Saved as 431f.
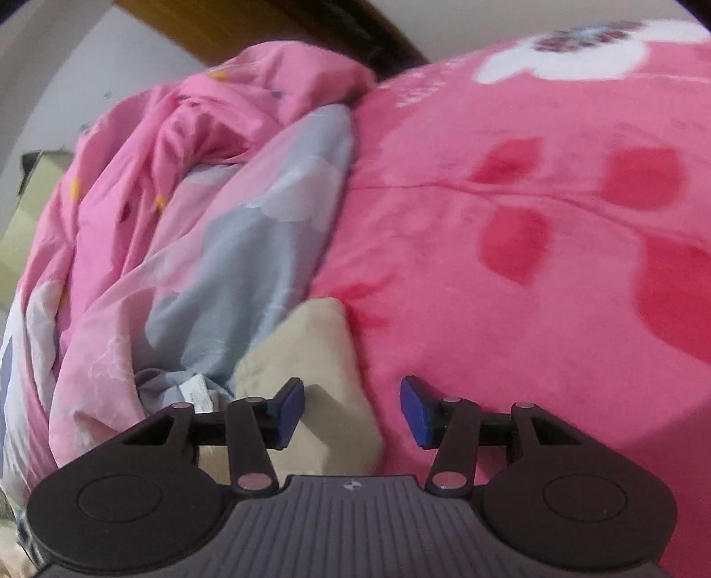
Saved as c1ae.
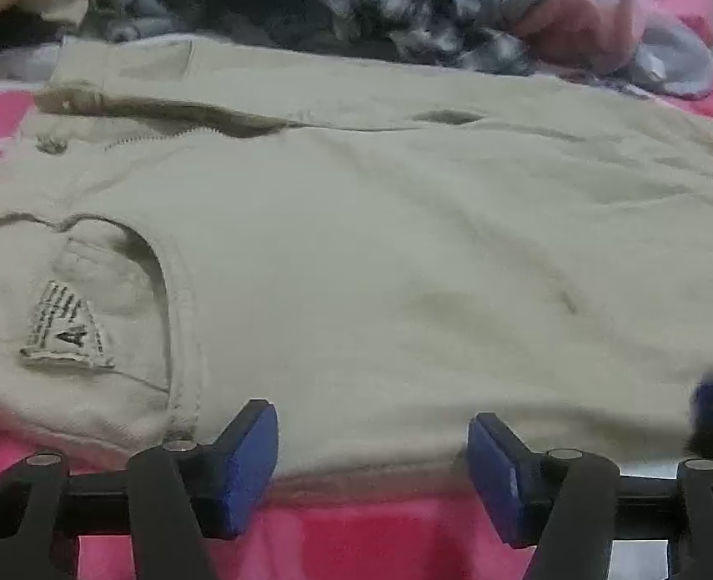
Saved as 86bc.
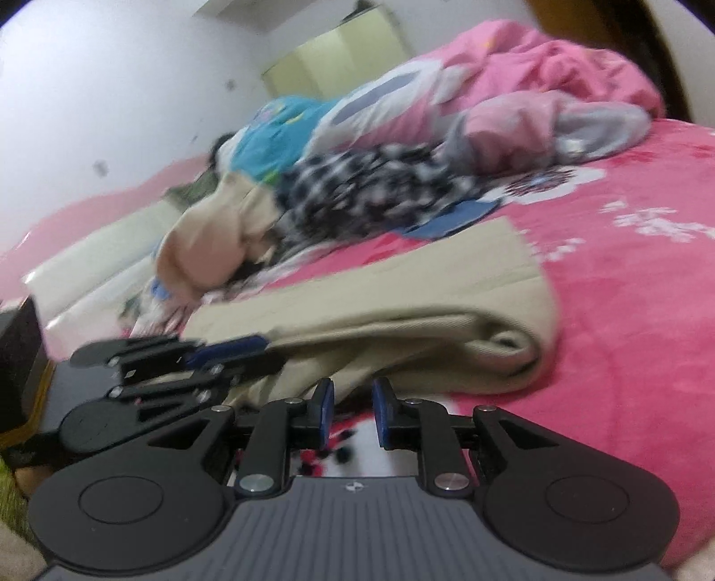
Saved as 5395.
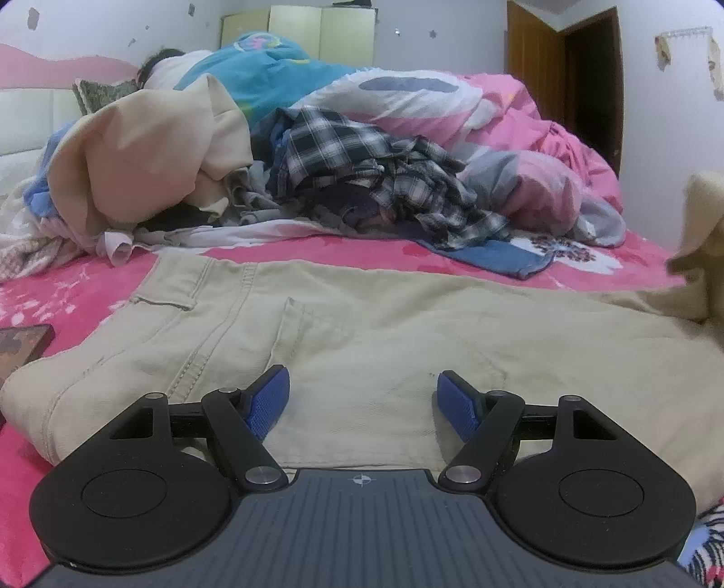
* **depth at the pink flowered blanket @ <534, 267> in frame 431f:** 12.8 centimeters
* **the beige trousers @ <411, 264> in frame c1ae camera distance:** 24.4 centimeters
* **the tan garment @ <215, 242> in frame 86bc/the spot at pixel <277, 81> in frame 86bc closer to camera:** the tan garment @ <215, 242> in frame 86bc
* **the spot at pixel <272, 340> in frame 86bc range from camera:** 21.4 centimeters
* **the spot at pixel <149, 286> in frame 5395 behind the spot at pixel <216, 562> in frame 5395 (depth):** 16.3 centimeters
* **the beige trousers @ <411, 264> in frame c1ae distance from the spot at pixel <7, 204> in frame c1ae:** 17.0 centimeters
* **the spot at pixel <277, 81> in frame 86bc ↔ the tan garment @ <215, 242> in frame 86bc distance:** 209.7 centimeters
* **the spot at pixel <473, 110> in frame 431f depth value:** 23.4 centimeters
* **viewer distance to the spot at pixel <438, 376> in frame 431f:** 13.6 centimeters
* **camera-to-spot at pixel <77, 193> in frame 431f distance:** 41.3 centimeters
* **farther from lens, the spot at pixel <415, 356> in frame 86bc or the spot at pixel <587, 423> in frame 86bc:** the spot at pixel <415, 356> in frame 86bc
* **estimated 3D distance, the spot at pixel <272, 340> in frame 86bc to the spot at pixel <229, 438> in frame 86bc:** 13.9 centimeters
